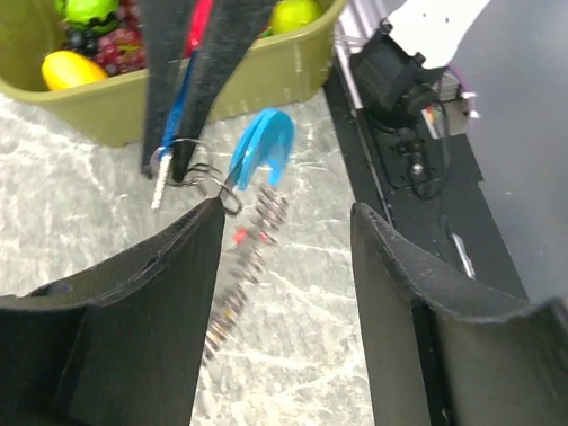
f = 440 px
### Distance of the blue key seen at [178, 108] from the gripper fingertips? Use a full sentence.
The distance from the fingertips to the blue key seen at [178, 108] is 4.9 cm.

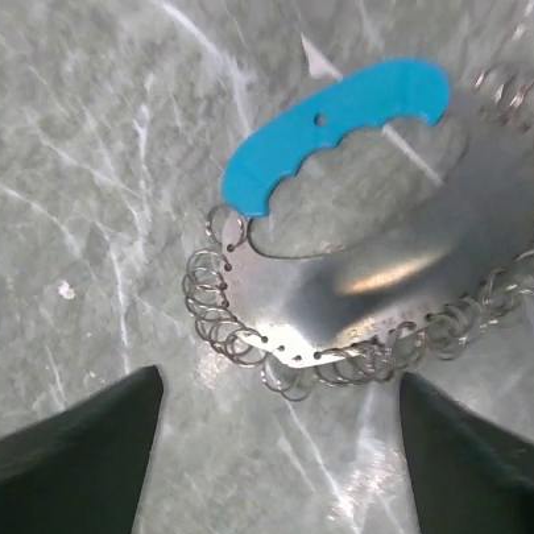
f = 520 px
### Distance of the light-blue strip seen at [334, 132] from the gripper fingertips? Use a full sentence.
The distance from the fingertips to the light-blue strip seen at [334, 132] is 14.5 cm.

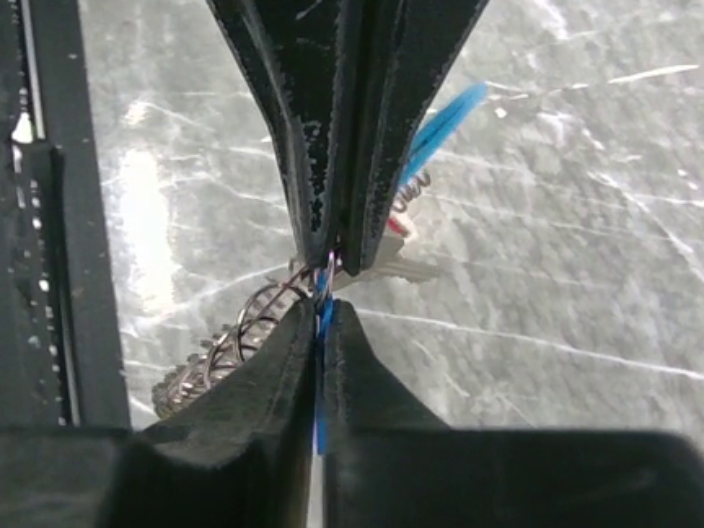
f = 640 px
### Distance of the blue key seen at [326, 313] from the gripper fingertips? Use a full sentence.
The distance from the fingertips to the blue key seen at [326, 313] is 1.5 cm.

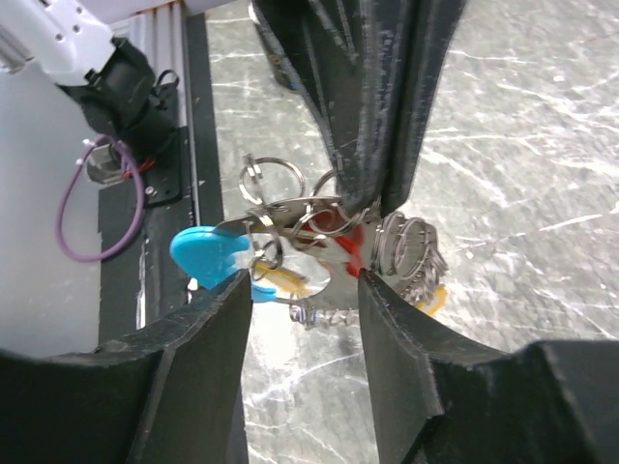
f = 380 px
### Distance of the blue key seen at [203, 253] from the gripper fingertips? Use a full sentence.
The distance from the fingertips to the blue key seen at [203, 253] is 4.0 cm.

